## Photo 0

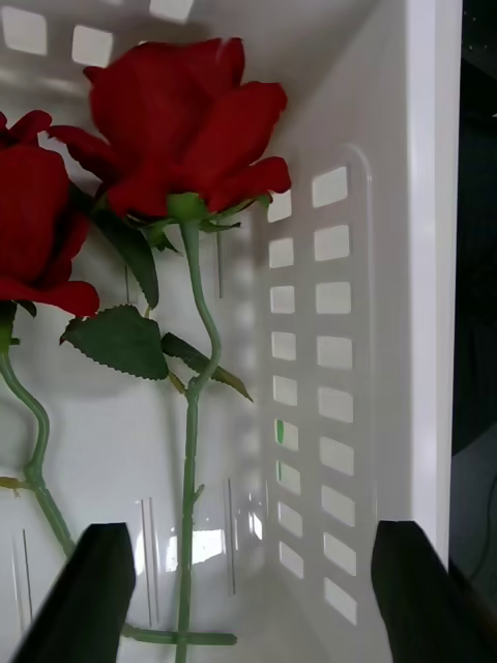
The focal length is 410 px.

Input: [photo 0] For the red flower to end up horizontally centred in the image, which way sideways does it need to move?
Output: right
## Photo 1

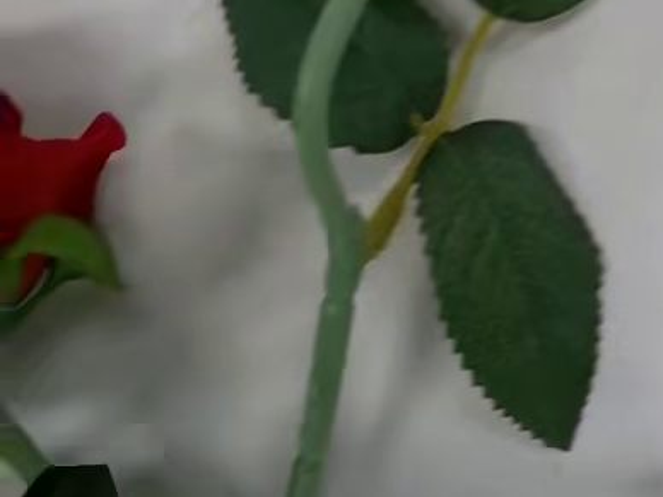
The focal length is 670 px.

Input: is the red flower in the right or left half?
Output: left
